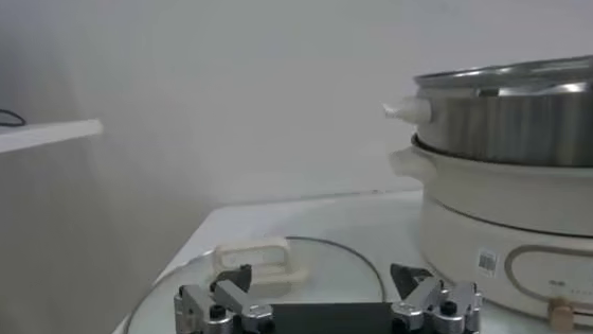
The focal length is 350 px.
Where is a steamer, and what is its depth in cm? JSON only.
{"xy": [539, 193], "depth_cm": 28.0}
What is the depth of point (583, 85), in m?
0.243
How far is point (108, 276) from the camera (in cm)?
80.2
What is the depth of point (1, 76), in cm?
67.4
